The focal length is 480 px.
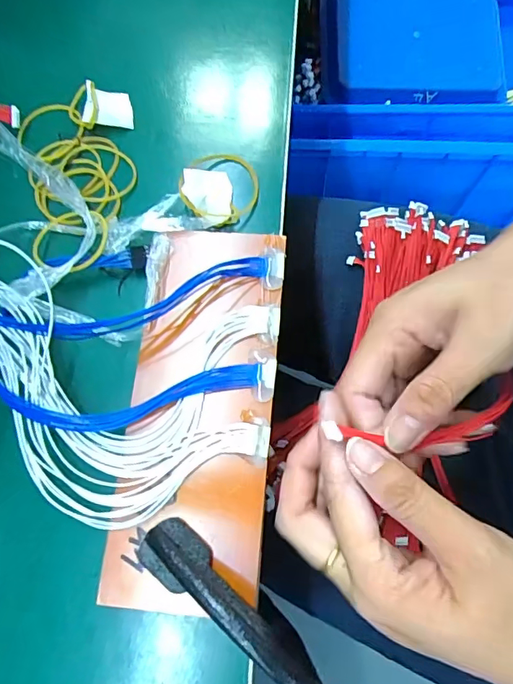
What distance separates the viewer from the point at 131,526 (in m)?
0.229

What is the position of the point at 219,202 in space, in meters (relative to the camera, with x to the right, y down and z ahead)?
(-0.022, -0.082, 0.284)

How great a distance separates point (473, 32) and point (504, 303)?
0.754 metres

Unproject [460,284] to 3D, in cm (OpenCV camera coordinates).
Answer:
(9.7, -2.7, 23.1)

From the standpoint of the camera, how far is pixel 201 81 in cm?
60.3

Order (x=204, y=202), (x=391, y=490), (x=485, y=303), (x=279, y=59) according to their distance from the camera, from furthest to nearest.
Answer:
(x=279, y=59), (x=204, y=202), (x=485, y=303), (x=391, y=490)

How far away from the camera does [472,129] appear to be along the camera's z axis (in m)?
0.715

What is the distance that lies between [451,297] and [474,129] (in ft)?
2.004

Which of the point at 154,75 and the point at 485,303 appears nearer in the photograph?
the point at 485,303

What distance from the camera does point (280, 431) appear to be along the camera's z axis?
358 millimetres

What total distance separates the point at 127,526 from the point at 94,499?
22 millimetres

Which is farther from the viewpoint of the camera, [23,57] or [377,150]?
[377,150]

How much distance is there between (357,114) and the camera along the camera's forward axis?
69.8 cm

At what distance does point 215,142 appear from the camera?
0.674 m

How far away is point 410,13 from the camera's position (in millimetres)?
748

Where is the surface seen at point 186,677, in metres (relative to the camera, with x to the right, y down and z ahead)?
(-0.032, 0.152, 0.219)

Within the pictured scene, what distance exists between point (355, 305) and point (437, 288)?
7.01 inches

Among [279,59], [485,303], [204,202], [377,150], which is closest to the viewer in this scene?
[485,303]

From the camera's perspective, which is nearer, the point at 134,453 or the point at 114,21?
the point at 134,453

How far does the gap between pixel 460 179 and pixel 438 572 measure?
0.647m

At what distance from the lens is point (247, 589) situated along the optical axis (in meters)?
0.244

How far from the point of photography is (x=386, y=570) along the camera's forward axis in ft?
0.644

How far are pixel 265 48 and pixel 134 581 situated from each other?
0.580 metres
